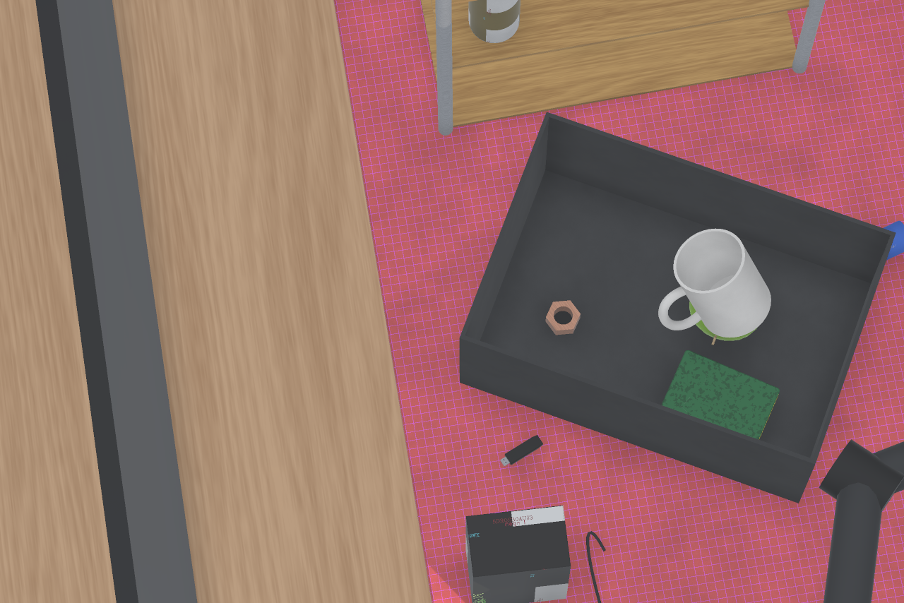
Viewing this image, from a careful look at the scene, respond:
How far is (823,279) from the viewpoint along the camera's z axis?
349.8cm

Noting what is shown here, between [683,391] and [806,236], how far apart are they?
208 millimetres

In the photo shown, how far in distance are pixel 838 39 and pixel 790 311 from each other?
318 millimetres

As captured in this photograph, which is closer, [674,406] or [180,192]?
[674,406]

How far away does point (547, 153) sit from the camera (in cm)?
348.3

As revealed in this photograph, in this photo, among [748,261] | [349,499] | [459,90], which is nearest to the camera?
[748,261]

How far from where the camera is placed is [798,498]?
11.197 ft

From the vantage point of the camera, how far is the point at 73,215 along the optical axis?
10.088 feet

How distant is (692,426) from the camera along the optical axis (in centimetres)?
329.9

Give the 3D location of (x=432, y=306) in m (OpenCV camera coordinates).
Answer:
(-0.021, 0.006, 3.494)

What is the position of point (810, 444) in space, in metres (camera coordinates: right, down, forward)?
(0.378, 0.151, 3.445)

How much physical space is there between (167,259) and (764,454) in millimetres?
1134

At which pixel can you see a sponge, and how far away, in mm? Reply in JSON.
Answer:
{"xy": [720, 395], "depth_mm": 3433}

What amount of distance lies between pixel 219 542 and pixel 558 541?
0.914 m

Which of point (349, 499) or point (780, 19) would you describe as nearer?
point (780, 19)

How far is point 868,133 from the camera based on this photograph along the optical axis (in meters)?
3.549

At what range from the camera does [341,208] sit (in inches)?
165.44

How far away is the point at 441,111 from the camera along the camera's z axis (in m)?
3.480

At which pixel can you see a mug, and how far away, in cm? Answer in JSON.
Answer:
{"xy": [717, 285], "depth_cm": 341.0}
